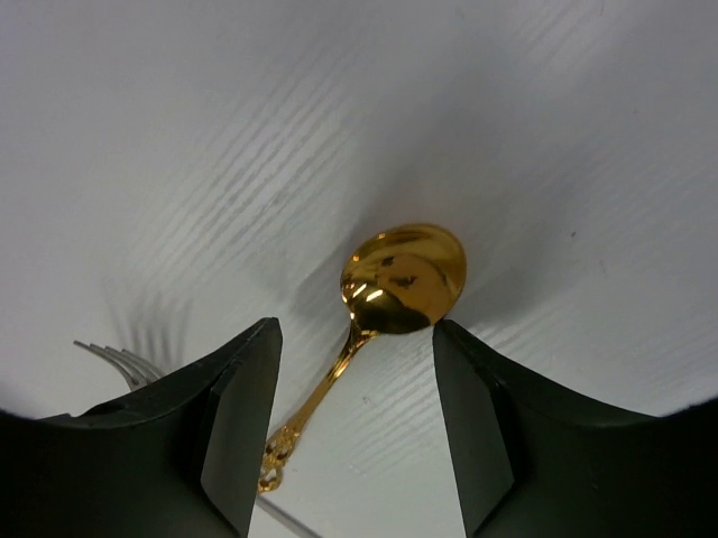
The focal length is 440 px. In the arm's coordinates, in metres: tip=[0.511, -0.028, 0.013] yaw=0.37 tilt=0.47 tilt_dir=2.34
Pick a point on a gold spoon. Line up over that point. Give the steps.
Gold spoon: pixel (403, 279)
Going straight down, the gripper lands at: (355, 327)
Gap right in the picture: about 0.016 m
Gap up in the picture: about 0.021 m
Picture right, in the arm's axes = (cos(yaw), sin(yaw)) = (cos(0.37), sin(0.37)) = (0.932, 0.362)
Picture up, in the arm's axes = (-sin(yaw), cos(yaw)) = (-0.362, 0.932)
Move = gap right * picture right + gap up * picture up = 0.016 * (0.932, 0.362) + 0.021 * (-0.362, 0.932) = (0.007, 0.025) m
Target = tip + move = (0.511, -0.028) + (0.007, 0.025) = (0.518, -0.003) m
Length of the move = sqrt(0.007^2 + 0.025^2) = 0.026 m
Already lined up (within 0.02 m)? 0.026 >= 0.02, so no
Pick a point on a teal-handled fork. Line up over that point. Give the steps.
Teal-handled fork: pixel (113, 356)
Going straight down, the gripper lands at: (355, 327)
Gap right in the picture: about -0.106 m
Gap up in the picture: about -0.029 m
Picture right, in the arm's axes = (cos(yaw), sin(yaw)) = (cos(0.37), sin(0.37)) = (0.932, 0.362)
Picture up, in the arm's axes = (-sin(yaw), cos(yaw)) = (-0.362, 0.932)
Move = gap right * picture right + gap up * picture up = -0.106 * (0.932, 0.362) + (-0.029) * (-0.362, 0.932) = (-0.088, -0.065) m
Target = tip + move = (0.511, -0.028) + (-0.088, -0.065) = (0.423, -0.093) m
Length of the move = sqrt((-0.088)^2 + (-0.065)^2) = 0.109 m
Already lined up (within 0.02 m)? 0.109 >= 0.02, so no
